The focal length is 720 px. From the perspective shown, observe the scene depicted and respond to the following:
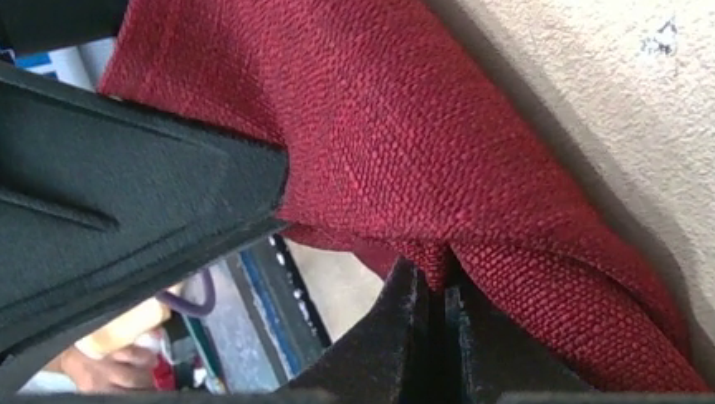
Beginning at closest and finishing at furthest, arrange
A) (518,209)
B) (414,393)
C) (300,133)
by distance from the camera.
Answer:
(414,393) → (518,209) → (300,133)

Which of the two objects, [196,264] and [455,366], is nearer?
[455,366]

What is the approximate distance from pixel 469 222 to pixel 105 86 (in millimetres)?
86

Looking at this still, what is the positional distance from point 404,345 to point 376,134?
3.9 centimetres

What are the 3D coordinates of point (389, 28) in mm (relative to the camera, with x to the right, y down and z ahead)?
(6, -29, 120)

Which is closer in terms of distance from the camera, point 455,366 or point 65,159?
point 455,366

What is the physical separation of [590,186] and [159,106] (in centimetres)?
8.8

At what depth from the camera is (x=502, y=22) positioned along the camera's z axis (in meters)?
0.115

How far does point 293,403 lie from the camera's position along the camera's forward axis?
3.5 cm

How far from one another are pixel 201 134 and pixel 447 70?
0.056 meters

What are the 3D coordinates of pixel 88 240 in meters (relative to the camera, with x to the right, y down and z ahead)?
(-0.052, 0.008, 0.148)

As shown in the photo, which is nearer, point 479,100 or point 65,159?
point 479,100

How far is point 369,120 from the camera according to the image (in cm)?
12.0

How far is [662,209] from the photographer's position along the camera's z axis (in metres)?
0.096

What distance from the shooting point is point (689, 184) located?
90 millimetres

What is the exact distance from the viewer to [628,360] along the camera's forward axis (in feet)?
0.309

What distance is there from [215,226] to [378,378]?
0.071 m

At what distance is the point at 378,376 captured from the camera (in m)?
0.083

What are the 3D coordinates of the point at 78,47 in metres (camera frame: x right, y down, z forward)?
(-0.156, -0.088, 0.425)

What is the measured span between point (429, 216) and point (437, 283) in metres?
0.014

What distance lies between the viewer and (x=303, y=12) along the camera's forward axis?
12.6 centimetres

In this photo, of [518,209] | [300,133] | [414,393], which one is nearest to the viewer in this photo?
[414,393]

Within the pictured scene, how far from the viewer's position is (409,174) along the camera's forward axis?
113mm
